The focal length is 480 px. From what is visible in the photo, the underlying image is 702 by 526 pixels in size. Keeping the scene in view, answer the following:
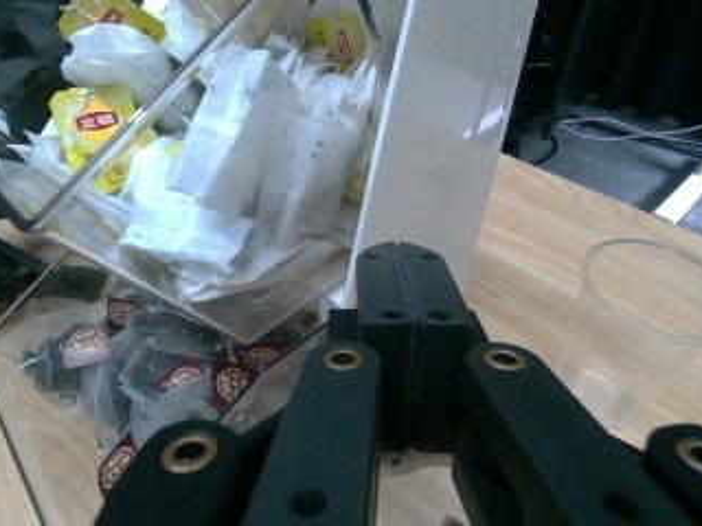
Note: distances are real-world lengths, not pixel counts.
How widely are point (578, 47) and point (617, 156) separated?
0.455m

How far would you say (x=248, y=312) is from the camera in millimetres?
155

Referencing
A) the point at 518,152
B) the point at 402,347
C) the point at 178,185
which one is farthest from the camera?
the point at 518,152

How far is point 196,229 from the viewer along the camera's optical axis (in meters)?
0.137

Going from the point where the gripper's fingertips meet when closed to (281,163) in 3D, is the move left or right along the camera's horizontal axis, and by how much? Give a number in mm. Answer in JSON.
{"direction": "left", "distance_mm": 27}

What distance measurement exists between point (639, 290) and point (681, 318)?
0.025 meters

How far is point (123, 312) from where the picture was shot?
0.742 ft

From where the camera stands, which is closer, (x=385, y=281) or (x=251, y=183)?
(x=385, y=281)

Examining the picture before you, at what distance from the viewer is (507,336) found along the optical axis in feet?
1.064

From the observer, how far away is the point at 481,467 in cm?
7.3

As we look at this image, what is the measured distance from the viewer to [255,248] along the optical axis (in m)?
0.139

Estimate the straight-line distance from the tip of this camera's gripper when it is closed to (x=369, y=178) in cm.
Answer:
4.5

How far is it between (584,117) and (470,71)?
6.811 feet

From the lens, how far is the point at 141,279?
138 mm

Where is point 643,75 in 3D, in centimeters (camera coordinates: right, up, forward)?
(112.7, 72.2, 182.7)

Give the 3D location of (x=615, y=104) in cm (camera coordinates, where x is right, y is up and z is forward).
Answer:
(108.6, 65.4, 195.3)

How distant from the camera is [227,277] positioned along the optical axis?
0.436 feet

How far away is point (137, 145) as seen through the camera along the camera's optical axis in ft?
0.520

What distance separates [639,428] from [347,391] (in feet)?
0.913

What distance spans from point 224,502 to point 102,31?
0.586 ft

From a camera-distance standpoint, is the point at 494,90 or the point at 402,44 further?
the point at 494,90

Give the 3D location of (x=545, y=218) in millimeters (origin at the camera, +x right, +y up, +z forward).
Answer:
(173, 40, 426)

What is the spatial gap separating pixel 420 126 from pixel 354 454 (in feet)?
0.381

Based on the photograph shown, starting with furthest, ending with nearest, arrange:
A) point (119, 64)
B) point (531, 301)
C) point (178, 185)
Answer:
point (531, 301) > point (119, 64) > point (178, 185)

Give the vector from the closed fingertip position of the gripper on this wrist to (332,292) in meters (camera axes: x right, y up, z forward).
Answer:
(-0.015, -0.004, 0.060)

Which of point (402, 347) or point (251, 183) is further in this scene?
point (251, 183)

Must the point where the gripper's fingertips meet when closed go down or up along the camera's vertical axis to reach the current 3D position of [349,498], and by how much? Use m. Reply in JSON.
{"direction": "down", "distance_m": 0.018}
